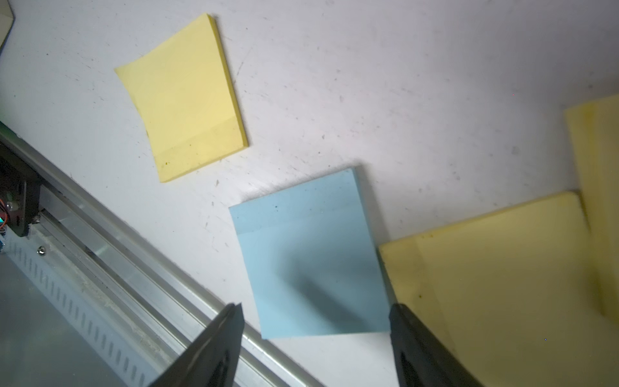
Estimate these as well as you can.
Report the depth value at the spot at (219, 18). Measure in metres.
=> 0.129 metres
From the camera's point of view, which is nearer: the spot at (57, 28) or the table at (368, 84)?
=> the table at (368, 84)
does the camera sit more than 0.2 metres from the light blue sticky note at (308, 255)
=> no
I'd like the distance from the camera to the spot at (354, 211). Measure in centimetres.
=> 10.6 centimetres
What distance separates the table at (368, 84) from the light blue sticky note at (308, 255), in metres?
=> 0.086 metres
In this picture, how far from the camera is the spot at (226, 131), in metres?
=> 0.131 metres
